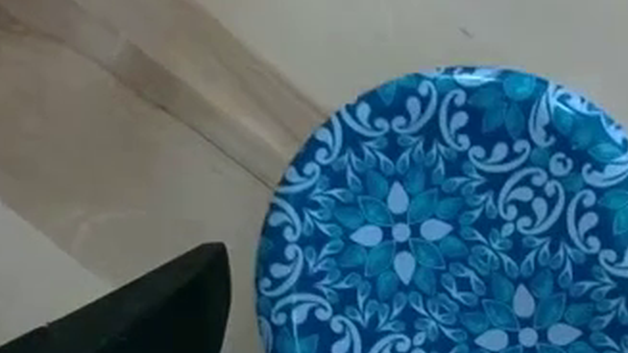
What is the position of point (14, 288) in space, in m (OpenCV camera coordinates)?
(-0.063, 0.024, 0.144)

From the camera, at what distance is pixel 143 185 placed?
0.140m

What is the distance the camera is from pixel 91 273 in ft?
0.462

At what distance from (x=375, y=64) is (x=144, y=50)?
0.050 m

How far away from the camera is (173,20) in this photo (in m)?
0.141

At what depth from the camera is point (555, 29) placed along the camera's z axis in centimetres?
12.3

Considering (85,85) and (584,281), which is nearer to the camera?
(584,281)

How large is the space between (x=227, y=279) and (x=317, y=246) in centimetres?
2.5

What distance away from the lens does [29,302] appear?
143mm

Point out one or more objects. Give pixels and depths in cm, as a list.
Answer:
- blue holder (475, 282): 8.4 cm

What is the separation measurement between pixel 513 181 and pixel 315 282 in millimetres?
31

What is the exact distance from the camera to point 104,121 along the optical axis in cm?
14.3

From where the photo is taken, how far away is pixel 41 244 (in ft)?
0.472

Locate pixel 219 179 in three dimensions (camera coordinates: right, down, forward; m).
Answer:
(-0.019, 0.001, 0.136)

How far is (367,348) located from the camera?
86 millimetres

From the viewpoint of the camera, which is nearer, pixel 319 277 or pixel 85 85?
pixel 319 277
